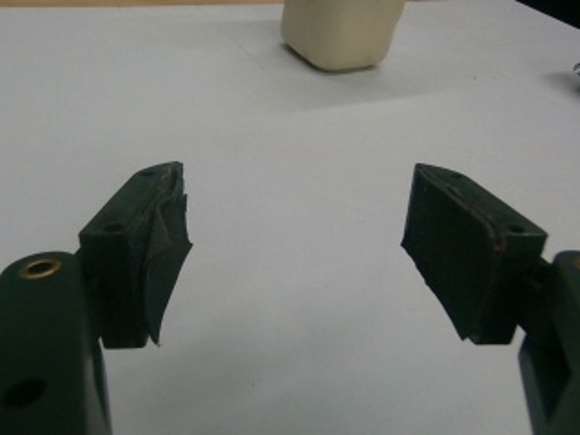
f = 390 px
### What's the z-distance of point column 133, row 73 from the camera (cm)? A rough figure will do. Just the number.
29

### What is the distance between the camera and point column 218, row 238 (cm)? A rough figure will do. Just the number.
19

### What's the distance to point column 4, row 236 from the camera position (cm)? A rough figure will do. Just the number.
17

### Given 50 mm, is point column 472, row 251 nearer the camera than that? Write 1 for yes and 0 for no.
0

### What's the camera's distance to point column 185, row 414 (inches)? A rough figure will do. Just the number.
5

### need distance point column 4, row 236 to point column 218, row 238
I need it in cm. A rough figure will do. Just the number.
9

